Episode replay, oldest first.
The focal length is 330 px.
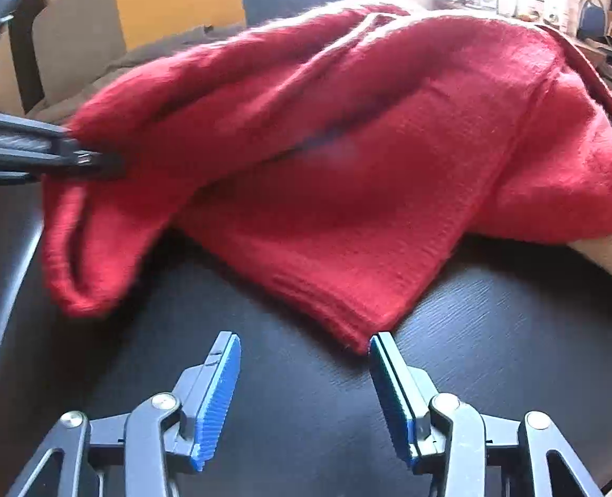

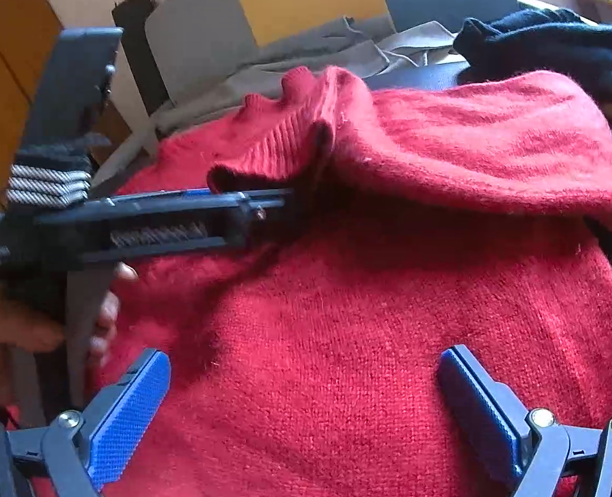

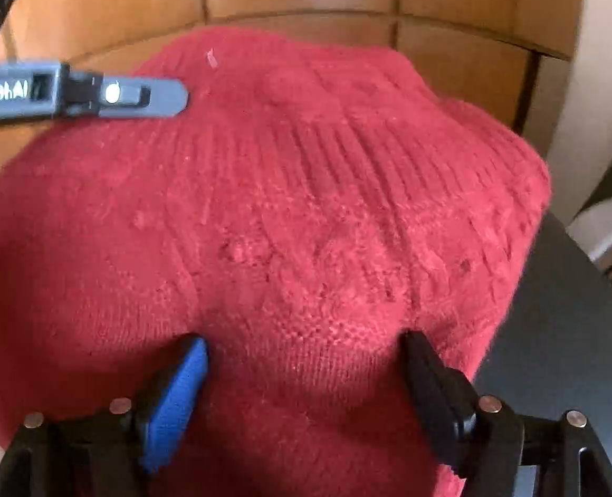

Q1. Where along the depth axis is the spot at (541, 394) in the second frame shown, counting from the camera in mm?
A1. It's about 82 mm away.

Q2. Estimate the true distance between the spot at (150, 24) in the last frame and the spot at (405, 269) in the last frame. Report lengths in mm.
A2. roughly 616 mm

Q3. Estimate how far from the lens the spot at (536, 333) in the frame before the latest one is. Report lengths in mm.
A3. Somewhere near 98 mm.

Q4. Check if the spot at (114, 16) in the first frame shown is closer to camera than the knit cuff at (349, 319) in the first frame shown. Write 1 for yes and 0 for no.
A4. 0

